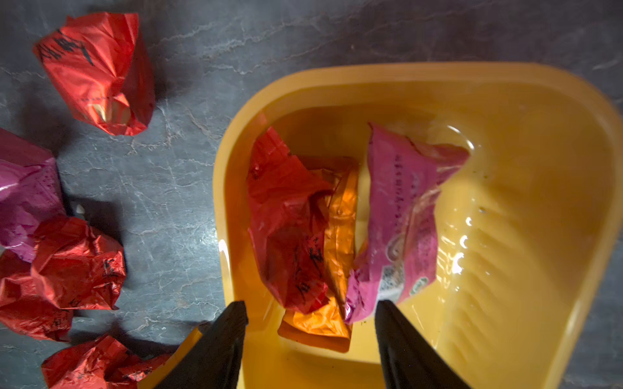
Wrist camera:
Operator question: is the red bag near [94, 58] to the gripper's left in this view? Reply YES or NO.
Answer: YES.
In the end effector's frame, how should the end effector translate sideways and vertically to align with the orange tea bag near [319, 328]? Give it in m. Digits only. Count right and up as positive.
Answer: 0.007, -0.063
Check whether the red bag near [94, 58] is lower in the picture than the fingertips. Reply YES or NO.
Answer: NO.
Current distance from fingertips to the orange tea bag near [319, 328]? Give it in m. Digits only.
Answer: 0.073
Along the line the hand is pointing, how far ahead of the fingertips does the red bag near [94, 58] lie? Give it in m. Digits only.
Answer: 0.071
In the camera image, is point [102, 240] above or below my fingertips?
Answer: Above.
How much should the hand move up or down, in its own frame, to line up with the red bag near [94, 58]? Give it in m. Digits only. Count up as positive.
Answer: 0.095
